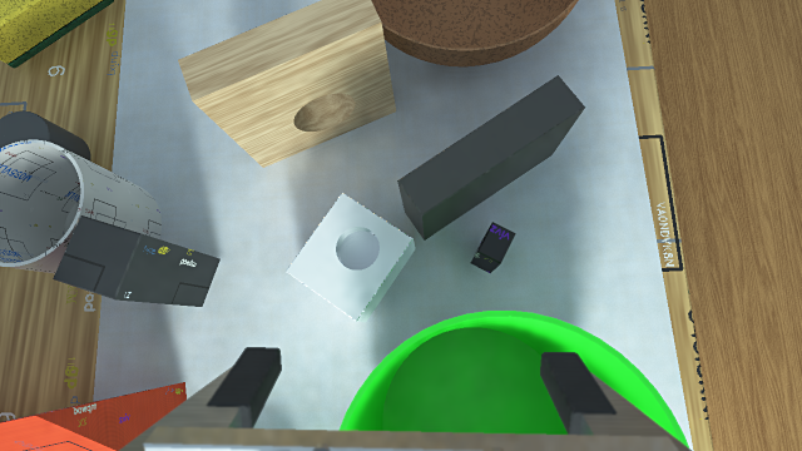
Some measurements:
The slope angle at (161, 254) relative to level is 90°.
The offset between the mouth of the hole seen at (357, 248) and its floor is 0.013m.
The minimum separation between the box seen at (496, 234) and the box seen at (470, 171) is 0.021m.
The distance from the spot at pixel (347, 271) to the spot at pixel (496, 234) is 0.093m.
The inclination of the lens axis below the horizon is 77°.
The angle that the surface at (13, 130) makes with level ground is 0°.
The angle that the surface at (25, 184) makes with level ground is 89°.
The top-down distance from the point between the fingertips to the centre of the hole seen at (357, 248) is 0.070m.
